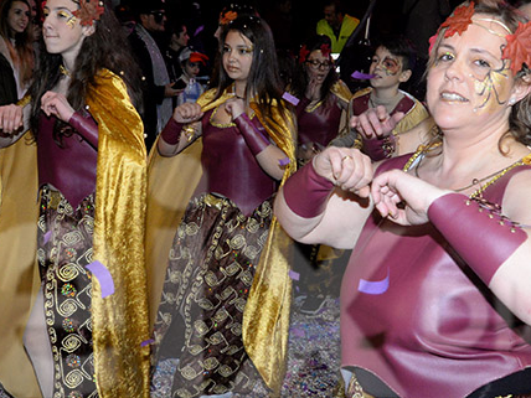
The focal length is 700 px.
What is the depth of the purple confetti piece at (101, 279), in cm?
285.4
